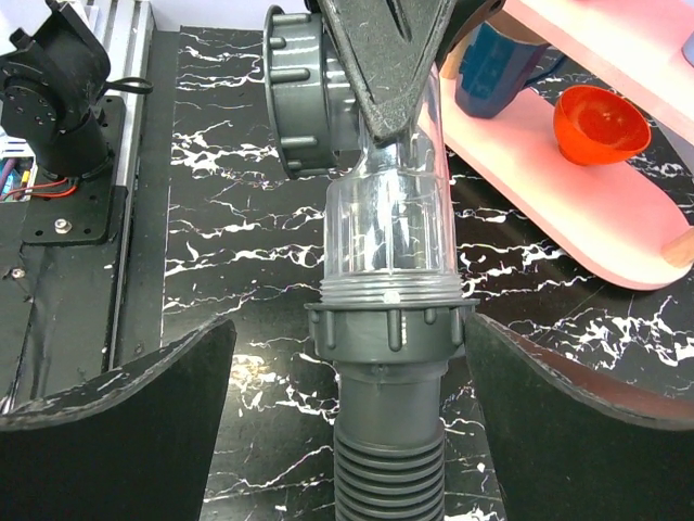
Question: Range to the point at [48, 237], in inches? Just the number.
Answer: 15.2

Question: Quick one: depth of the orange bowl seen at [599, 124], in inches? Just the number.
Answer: 20.3

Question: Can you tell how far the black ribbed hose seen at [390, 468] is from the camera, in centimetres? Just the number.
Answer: 15.1

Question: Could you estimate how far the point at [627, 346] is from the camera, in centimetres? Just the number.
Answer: 43.8

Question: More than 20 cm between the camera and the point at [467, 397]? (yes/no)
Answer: yes

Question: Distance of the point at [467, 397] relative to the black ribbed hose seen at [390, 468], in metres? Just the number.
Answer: 0.253

